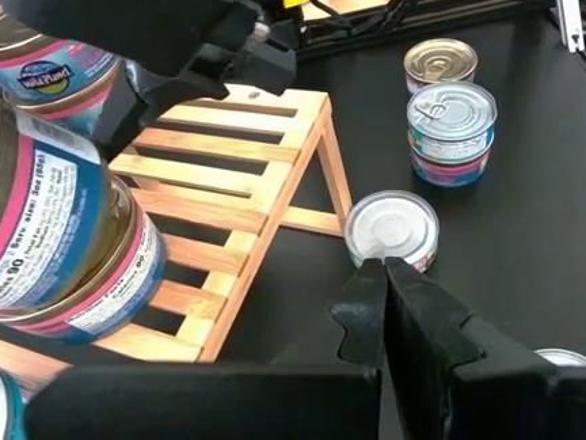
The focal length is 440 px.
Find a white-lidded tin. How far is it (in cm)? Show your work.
Location: (391, 227)
Edges: (346, 226), (437, 232)
Size in the image = sqrt((437 - 346)^2 + (232 - 226)^2) = 91 px
Physical size ≈ 8.2 cm
Distance = focal length * physical size / size in the image = 440 * 8.2 / 91 = 39.6 cm
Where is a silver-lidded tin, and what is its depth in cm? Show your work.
Location: (440, 60)
Edges: (406, 70), (475, 54)
Size in the image = sqrt((475 - 406)^2 + (70 - 54)^2) = 71 px
Physical size ≈ 8.5 cm
Distance = focal length * physical size / size in the image = 440 * 8.5 / 71 = 52.7 cm
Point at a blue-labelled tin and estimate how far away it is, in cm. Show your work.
Location: (452, 107)
Edges: (408, 122), (494, 122)
Size in the image = 494 - 408 = 86 px
Physical size ≈ 7.8 cm
Distance = focal length * physical size / size in the image = 440 * 7.8 / 86 = 39.9 cm
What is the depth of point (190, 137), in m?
0.312
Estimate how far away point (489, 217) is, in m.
0.431
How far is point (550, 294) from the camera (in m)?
0.375
